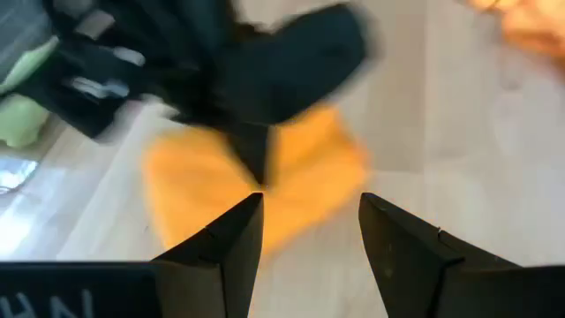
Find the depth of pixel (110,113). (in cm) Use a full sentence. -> In camera coordinates, pixel (110,113) has a depth of 12.2 centimetres.
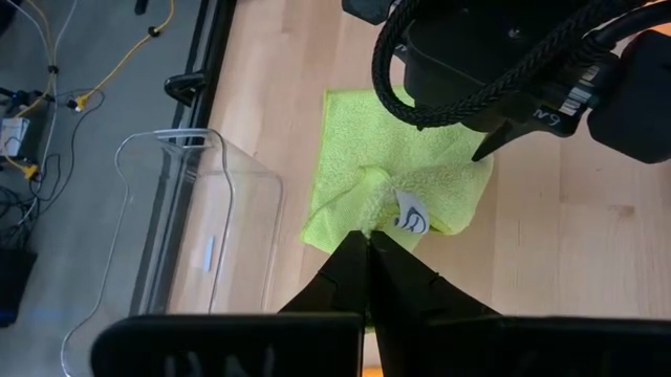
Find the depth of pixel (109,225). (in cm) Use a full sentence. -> In camera coordinates, pixel (109,225) has a depth of 201.0 centimetres.
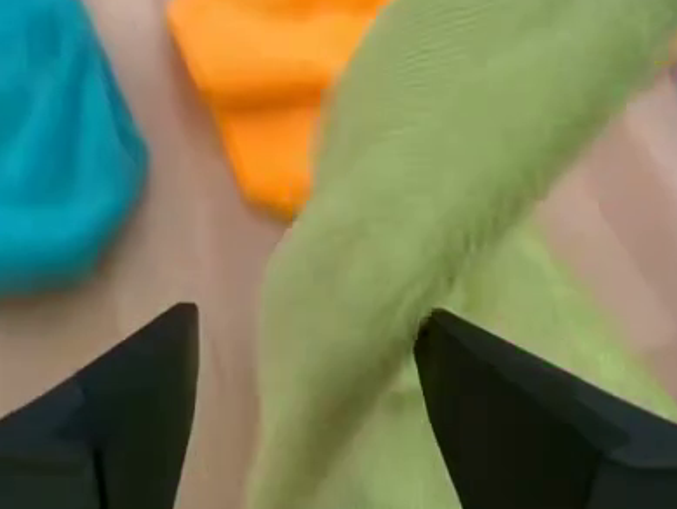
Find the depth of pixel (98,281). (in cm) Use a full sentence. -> In camera coordinates, pixel (98,281) has a depth of 22.7 centimetres.
